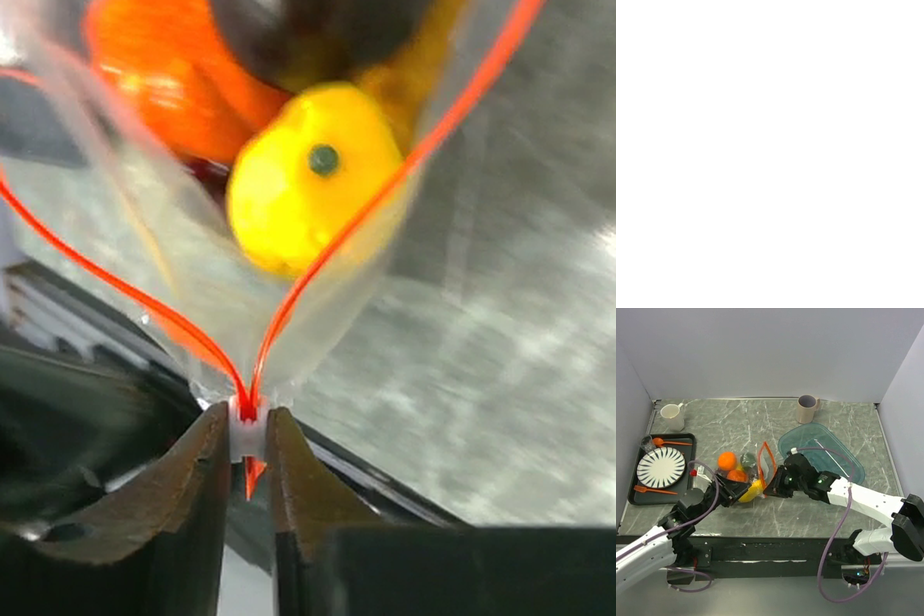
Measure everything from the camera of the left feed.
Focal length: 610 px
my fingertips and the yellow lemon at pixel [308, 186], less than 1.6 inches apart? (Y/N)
N
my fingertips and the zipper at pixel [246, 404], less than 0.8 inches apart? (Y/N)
Y
